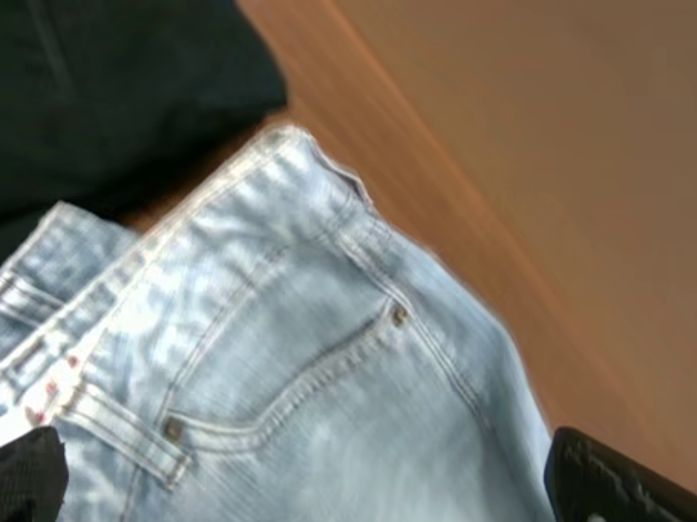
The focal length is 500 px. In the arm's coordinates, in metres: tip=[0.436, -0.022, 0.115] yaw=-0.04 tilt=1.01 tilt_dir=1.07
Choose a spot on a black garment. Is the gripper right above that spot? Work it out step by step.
Black garment: at (8, 106)
Going straight down, the gripper lands at: (148, 465)
Gap right in the image ≈ -0.067 m
Gap up in the image ≈ 0.117 m
Image right, in the arm's axes = (cos(yaw), sin(yaw)) = (cos(-0.04), sin(-0.04)) = (0.999, -0.040)
Image up, in the arm's axes = (-sin(yaw), cos(yaw)) = (0.040, 0.999)
Move = gap right × image right + gap up × image up = -0.067 × (0.999, -0.040) + 0.117 × (0.040, 0.999) = (-0.062, 0.120) m
Goal = tip + move = (0.436, -0.022) + (-0.062, 0.120) = (0.374, 0.098) m
Distance to move = √((-0.062)² + 0.120²) = 0.135 m
Lined up (within 0.02 m)? 0.135 ≥ 0.02, so no
